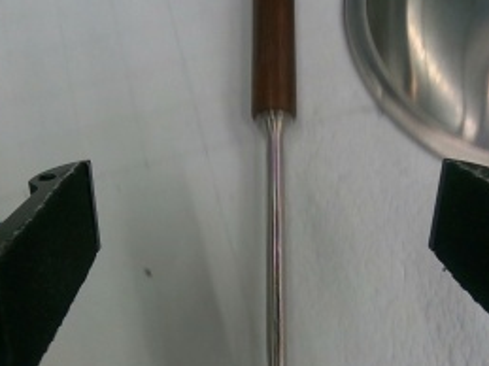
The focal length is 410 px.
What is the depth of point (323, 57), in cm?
17.2
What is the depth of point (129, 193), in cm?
15.7
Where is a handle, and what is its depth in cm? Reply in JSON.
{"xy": [274, 36], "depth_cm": 16.1}
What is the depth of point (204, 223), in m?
0.154
